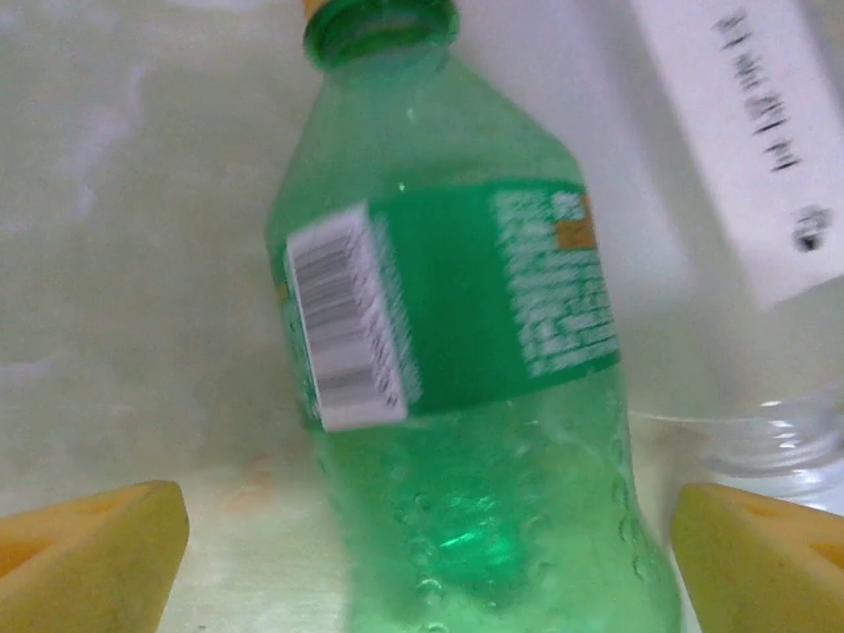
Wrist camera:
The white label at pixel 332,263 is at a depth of 78 mm.
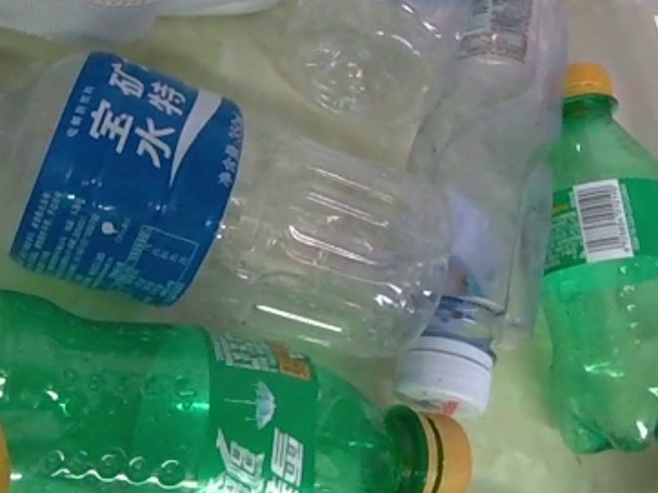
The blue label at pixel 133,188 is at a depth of 177 mm.
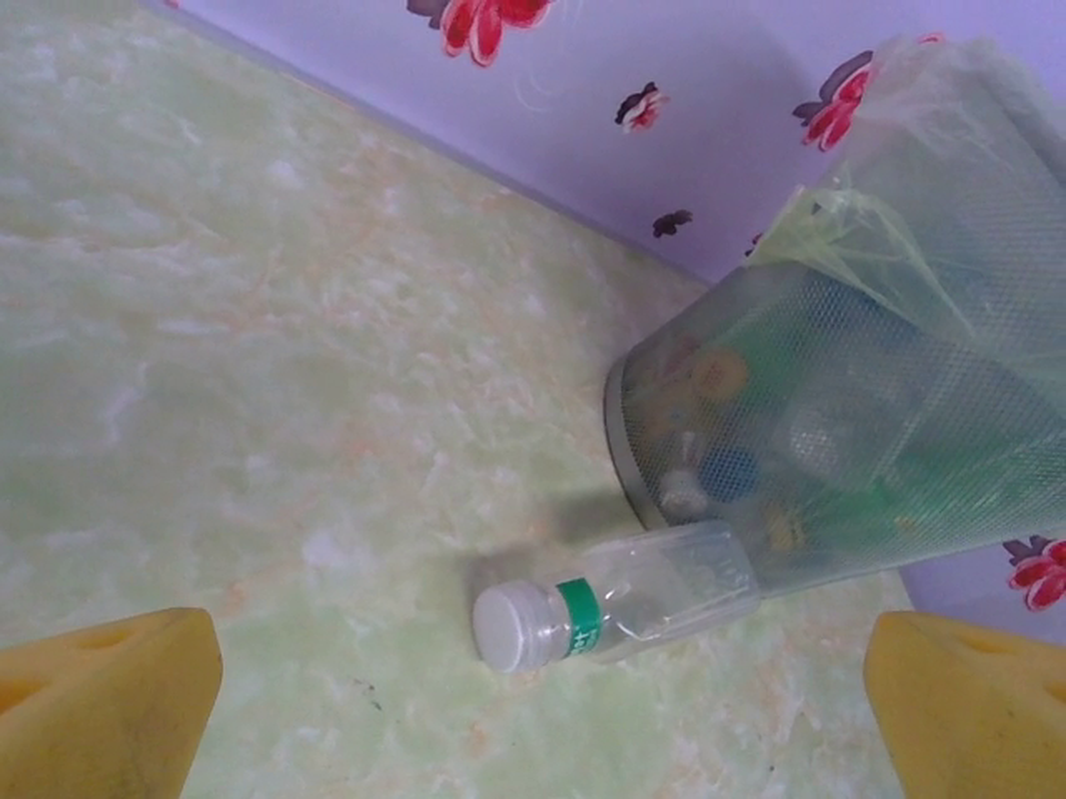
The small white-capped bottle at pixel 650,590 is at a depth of 328 mm.
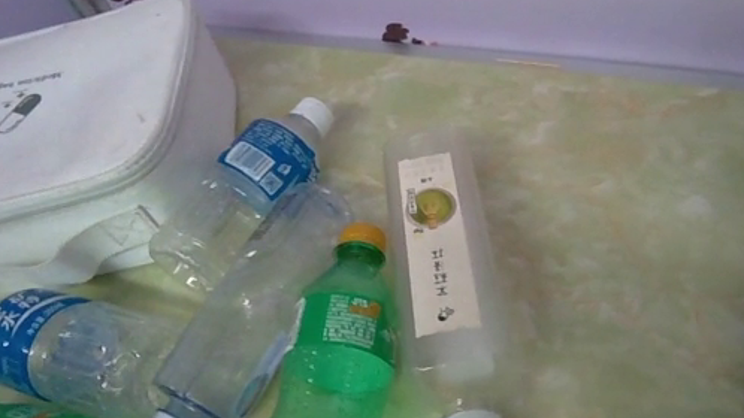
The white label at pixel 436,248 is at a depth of 317 mm.
